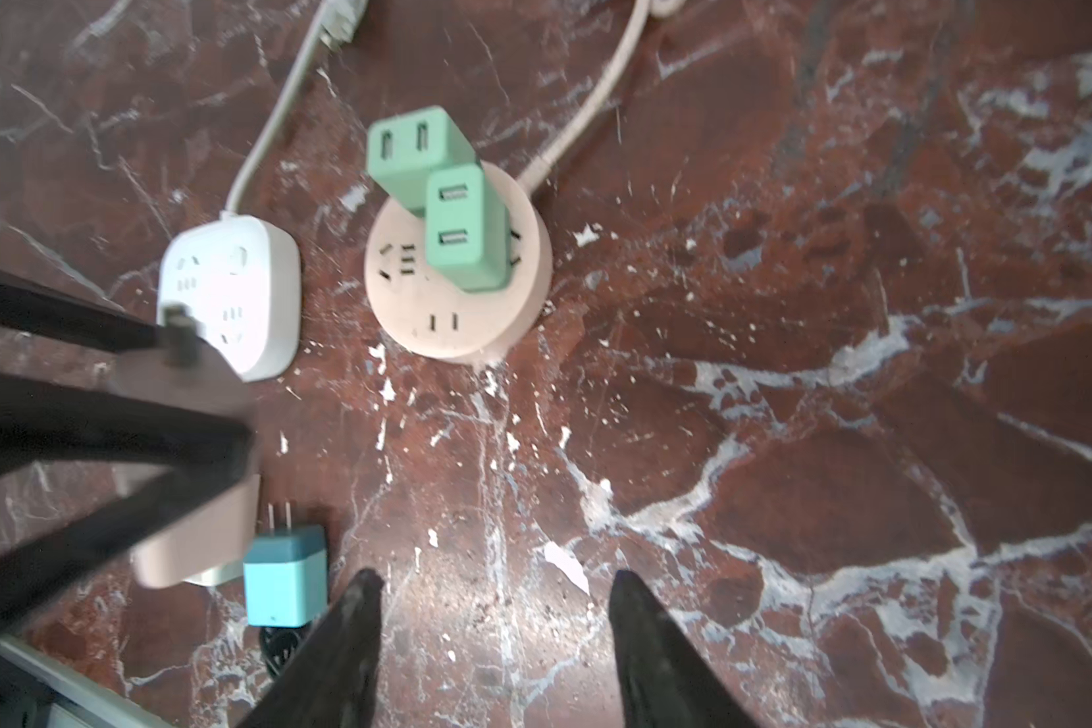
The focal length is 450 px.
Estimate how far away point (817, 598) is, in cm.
18.6
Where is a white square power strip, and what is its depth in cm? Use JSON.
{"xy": [232, 262], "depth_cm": 28.6}
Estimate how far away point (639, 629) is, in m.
0.075
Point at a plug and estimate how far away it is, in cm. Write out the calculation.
Position in the image: (416, 142)
Endpoints: (382, 186), (450, 117)
Span in the image = √((450 - 382)² + (186 - 117)²) = 97 px
Physical span ≈ 4.2 cm
Depth = focal length · physical span / span in the image = 450 · 4.2 / 97 = 19.5 cm
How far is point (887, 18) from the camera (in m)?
0.204
